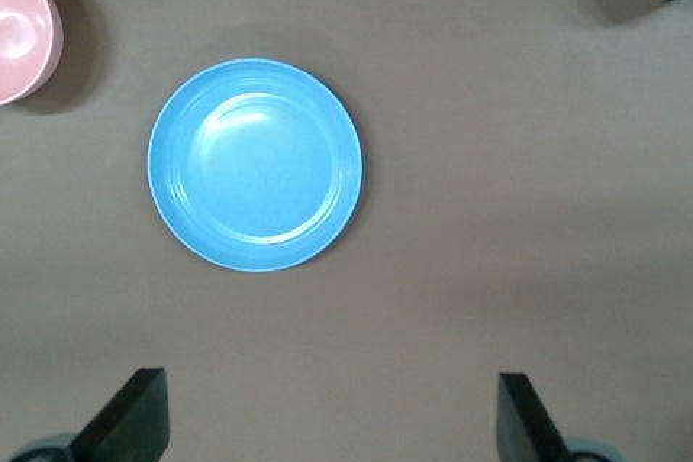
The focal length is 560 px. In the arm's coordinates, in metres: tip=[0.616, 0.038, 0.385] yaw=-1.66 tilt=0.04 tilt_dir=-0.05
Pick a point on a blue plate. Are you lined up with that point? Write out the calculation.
Blue plate: pixel (252, 144)
Going straight down, the gripper lands at: (360, 213)
Offset right in the image ≈ -0.103 m
Offset up in the image ≈ 0.069 m
Image right, in the arm's axes = (cos(yaw), sin(yaw)) = (cos(-1.66), sin(-1.66)) = (-0.089, -0.996)
Image up, in the arm's axes = (-sin(yaw), cos(yaw)) = (0.996, -0.089)
Move = offset right × image right + offset up × image up = -0.103 × (-0.089, -0.996) + 0.069 × (0.996, -0.089) = (0.078, 0.096) m
Goal = tip + move = (0.616, 0.038) + (0.078, 0.096) = (0.694, 0.134) m
Distance to move = √(0.078² + 0.096²) = 0.124 m
Lined up (within 0.02 m)? 0.124 ≥ 0.02, so no
